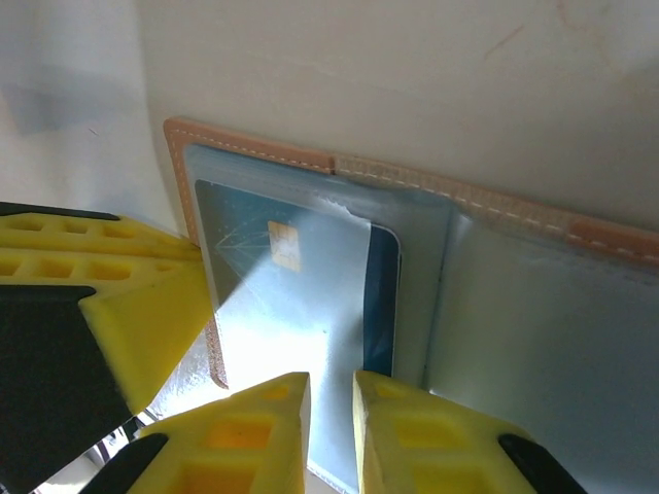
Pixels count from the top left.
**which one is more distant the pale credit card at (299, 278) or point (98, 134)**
point (98, 134)

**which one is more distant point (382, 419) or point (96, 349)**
point (96, 349)

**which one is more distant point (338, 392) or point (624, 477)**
point (338, 392)

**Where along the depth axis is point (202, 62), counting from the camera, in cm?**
9.6 cm

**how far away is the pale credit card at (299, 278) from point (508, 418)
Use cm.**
5.5 cm

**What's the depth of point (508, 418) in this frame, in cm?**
8.3 cm

